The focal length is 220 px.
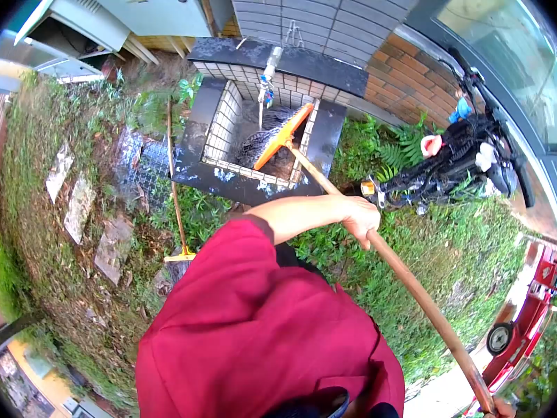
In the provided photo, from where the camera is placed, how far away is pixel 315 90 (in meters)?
0.708

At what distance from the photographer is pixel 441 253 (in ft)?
4.178

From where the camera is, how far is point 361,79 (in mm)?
594

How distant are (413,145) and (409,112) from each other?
204mm

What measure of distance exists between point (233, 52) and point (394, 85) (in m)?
0.673

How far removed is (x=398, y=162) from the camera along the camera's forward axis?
1080 millimetres

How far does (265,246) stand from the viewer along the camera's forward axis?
28.9cm

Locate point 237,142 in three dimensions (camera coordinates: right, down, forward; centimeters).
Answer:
(-21.7, -35.3, 108.5)

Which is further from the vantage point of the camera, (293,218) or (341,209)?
(341,209)

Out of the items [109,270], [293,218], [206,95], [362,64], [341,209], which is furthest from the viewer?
[109,270]

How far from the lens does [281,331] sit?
0.168 metres

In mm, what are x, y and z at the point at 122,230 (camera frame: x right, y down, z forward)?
(-1161, 152, 1286)

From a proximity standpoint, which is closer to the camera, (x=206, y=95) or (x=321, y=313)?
(x=321, y=313)

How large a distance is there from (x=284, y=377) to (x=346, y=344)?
94mm

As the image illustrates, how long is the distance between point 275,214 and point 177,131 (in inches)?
45.89

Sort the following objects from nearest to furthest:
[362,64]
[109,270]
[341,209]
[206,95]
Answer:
1. [341,209]
2. [362,64]
3. [206,95]
4. [109,270]

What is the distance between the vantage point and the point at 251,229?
284mm

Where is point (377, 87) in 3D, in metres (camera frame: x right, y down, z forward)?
(0.457, -0.562, 0.800)

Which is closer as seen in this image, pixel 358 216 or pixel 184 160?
pixel 358 216

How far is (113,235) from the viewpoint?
51.29 inches

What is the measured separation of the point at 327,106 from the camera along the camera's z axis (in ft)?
2.528

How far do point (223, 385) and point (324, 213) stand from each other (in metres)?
0.330

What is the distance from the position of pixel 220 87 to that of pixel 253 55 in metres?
0.230
